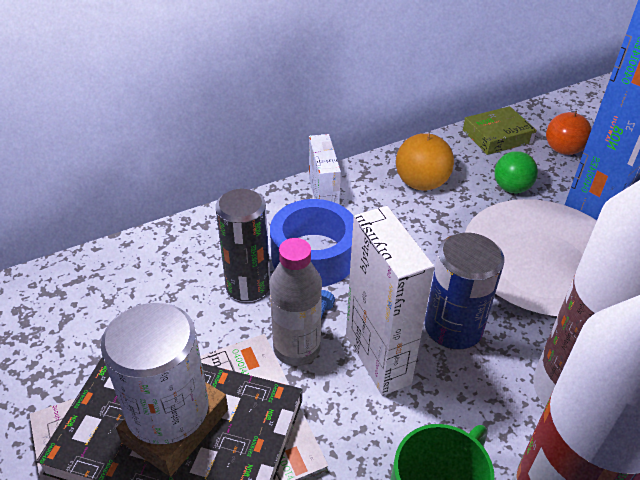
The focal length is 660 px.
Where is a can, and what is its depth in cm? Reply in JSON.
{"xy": [156, 372], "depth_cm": 50.4}
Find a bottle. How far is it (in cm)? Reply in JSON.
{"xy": [296, 304], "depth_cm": 64.1}
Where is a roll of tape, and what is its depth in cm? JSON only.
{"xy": [321, 224], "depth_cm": 84.4}
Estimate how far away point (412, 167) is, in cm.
88.0
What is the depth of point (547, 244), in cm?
84.6
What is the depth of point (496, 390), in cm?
69.4
